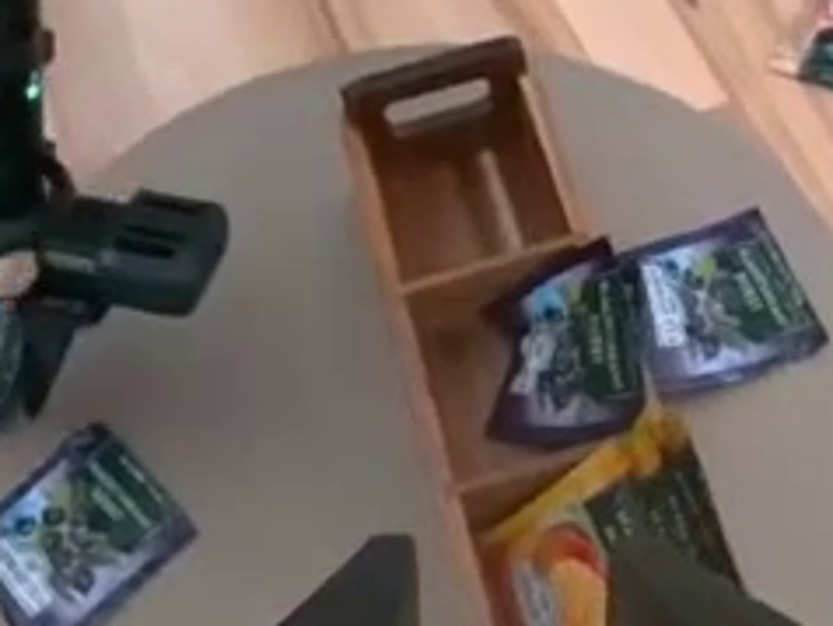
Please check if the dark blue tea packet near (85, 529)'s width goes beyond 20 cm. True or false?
False
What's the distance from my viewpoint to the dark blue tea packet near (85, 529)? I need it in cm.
By my estimate, the dark blue tea packet near (85, 529) is 42.9 cm from the camera.
